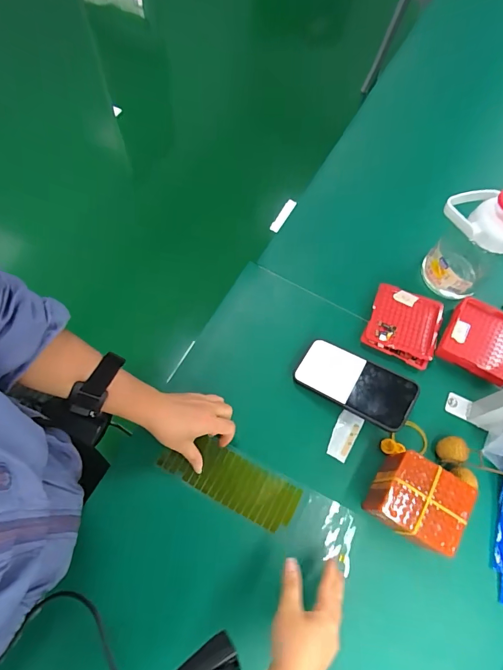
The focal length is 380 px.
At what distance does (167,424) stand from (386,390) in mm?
287

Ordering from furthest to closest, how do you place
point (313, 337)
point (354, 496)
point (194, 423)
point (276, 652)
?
point (313, 337) → point (354, 496) → point (194, 423) → point (276, 652)

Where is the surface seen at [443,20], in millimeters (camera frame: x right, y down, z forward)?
(471, -772, 988)

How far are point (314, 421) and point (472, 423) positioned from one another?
8.66 inches

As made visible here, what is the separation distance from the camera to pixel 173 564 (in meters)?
0.480

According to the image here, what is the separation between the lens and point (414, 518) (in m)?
0.428

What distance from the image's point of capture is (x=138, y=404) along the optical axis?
0.423 metres

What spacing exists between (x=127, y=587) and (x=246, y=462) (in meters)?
0.210

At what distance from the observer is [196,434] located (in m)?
0.454

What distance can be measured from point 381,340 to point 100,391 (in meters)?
0.390

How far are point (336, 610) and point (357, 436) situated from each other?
0.684ft

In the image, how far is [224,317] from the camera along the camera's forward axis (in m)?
0.576

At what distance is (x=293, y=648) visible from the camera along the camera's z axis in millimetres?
341

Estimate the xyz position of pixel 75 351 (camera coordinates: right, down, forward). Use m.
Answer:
(-0.187, 0.018, 0.403)

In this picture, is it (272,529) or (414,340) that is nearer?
(272,529)

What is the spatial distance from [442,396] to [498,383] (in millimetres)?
73

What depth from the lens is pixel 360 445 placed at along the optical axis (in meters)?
0.525

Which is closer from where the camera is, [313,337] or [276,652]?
[276,652]

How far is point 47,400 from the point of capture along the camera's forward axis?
430mm

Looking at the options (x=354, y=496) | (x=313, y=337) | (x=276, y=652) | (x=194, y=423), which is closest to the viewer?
(x=276, y=652)

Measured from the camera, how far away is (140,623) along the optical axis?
443 mm

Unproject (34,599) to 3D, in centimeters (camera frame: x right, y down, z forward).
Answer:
(-22.0, 26.8, 37.3)

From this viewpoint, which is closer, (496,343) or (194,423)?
(194,423)
